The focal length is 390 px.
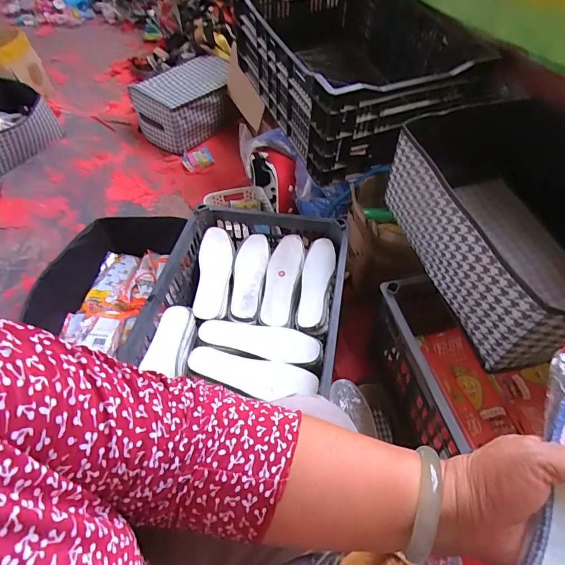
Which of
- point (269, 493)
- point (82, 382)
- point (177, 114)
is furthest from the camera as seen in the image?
point (177, 114)

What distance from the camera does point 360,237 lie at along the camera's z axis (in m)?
0.925

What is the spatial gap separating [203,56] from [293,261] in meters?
1.272

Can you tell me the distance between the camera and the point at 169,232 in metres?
1.020

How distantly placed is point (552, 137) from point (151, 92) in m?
1.454

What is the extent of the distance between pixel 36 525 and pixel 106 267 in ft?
3.193

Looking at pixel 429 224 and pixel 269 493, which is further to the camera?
pixel 429 224

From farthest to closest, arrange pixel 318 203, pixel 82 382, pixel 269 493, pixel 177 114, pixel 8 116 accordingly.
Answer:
1. pixel 8 116
2. pixel 177 114
3. pixel 318 203
4. pixel 269 493
5. pixel 82 382

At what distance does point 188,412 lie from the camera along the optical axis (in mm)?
279

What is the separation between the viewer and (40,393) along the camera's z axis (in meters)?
0.200

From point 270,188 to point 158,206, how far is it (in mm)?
415

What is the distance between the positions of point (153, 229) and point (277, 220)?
362 mm

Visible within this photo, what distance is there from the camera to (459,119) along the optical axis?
2.324 feet

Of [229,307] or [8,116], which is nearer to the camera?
[229,307]

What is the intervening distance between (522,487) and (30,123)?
2.053m

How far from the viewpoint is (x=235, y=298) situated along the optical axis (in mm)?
770

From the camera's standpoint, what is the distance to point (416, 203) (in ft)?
2.233

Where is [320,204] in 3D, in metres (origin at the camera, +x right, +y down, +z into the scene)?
(0.099, -0.205, 1.008)

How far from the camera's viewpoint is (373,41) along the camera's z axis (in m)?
1.229

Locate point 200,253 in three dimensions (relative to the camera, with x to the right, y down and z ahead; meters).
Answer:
(-0.184, -0.066, 0.871)

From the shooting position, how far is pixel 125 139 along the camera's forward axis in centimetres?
170.4

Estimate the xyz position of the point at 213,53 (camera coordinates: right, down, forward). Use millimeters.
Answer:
(-293, -967, 1626)

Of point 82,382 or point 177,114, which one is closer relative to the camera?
point 82,382
